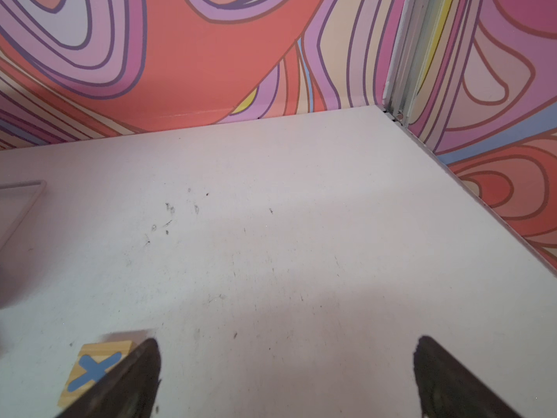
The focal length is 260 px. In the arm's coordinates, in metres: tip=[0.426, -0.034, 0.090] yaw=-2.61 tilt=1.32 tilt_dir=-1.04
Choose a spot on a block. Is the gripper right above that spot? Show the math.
Block: pixel (98, 357)
Where the gripper would land: (292, 415)
Gap right in the image ~ -0.117 m
Gap up in the image ~ 0.021 m
Image right, in the arm's axes = (cos(yaw), sin(yaw)) = (cos(-2.61), sin(-2.61)) = (-0.862, -0.507)
Image up, in the arm's axes = (-sin(yaw), cos(yaw)) = (0.507, -0.862)
Move = gap right * image right + gap up * image up = -0.117 * (-0.862, -0.507) + 0.021 * (0.507, -0.862) = (0.112, 0.041) m
New position = tip + move = (0.426, -0.034) + (0.112, 0.041) = (0.538, 0.007) m
Length of the move = sqrt(0.112**2 + 0.041**2) = 0.119 m
Lined up (within 0.02 m)? 0.119 >= 0.02, so no
